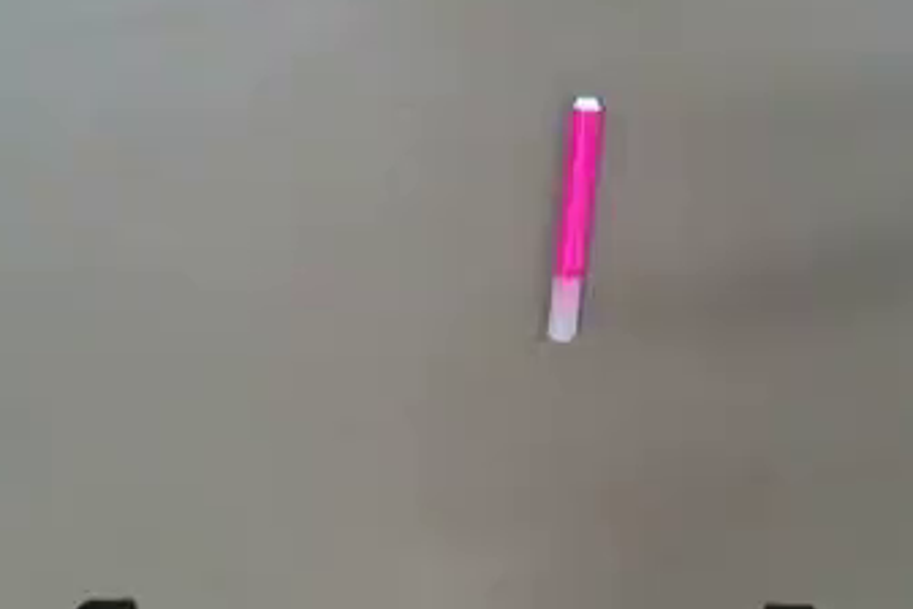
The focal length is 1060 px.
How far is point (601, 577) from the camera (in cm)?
62.3
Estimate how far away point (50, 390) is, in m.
0.595
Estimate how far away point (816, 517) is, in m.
0.616
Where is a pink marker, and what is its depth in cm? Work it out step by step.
Location: (591, 112)
Opposite edges: (563, 342), (590, 96)
Size in the image = sqrt((590 - 563)**2 + (342 - 96)**2) = 247 px
Physical size ~ 13.3 cm
Depth = focal length * physical size / size in the image = 1060 * 13.3 / 247 = 57.1 cm
